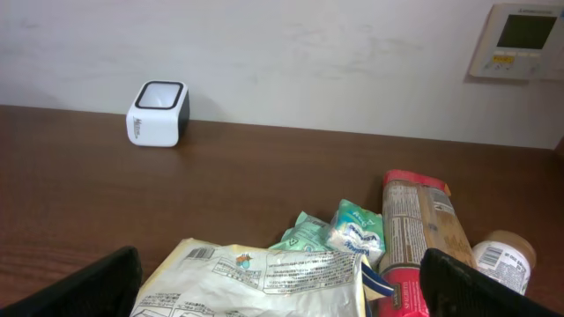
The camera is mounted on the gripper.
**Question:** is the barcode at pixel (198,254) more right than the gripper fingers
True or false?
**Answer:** False.

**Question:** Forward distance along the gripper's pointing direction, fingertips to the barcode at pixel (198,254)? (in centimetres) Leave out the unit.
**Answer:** 13.7

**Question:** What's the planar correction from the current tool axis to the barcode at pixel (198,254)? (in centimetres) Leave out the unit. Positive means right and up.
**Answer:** -7.8, -12.6

